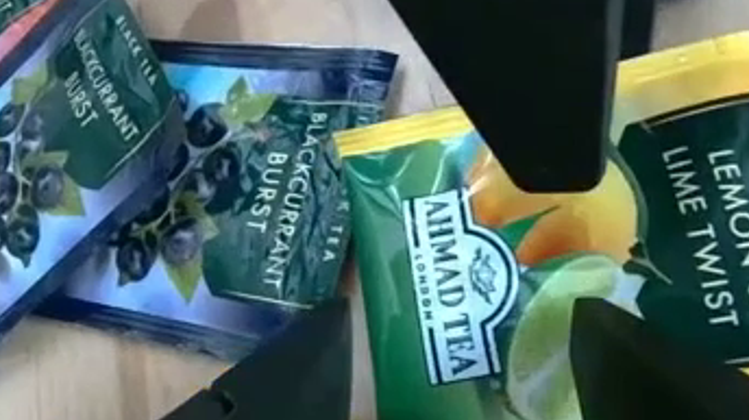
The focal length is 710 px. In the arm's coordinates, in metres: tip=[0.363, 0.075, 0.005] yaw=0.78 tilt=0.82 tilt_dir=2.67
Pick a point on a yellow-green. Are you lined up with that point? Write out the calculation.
Yellow-green: at (691, 242)
Going straight down, the gripper lands at: (491, 338)
Gap right in the image: about 0.034 m
Gap up in the image: about 0.014 m
Image right, in the arm's axes = (cos(yaw), sin(yaw)) = (cos(0.78), sin(0.78)) = (0.711, 0.703)
Image up, in the arm's axes = (-sin(yaw), cos(yaw)) = (-0.703, 0.711)
Move = gap right * image right + gap up * image up = 0.034 * (0.711, 0.703) + 0.014 * (-0.703, 0.711) = (0.014, 0.034) m
Target = tip + move = (0.363, 0.075) + (0.014, 0.034) = (0.377, 0.109) m
Length of the move = sqrt(0.014^2 + 0.034^2) = 0.037 m
Lined up (within 0.02 m)? 0.037 >= 0.02, so no
